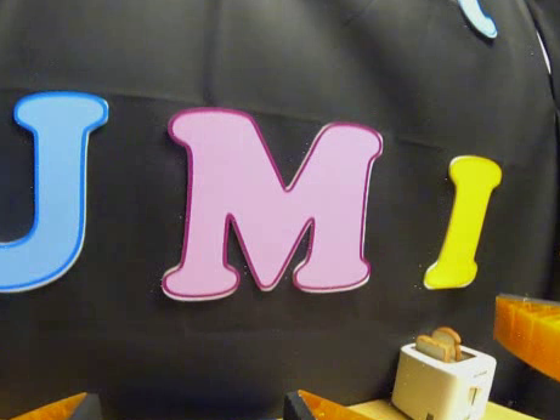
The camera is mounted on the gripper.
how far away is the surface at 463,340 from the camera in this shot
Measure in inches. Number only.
30.2

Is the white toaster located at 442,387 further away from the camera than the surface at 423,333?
Nope.

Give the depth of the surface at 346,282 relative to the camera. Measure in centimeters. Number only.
64.2

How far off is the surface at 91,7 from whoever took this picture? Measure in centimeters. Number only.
46.5

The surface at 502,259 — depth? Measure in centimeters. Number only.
76.7

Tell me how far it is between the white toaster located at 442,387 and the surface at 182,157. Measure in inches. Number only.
24.9

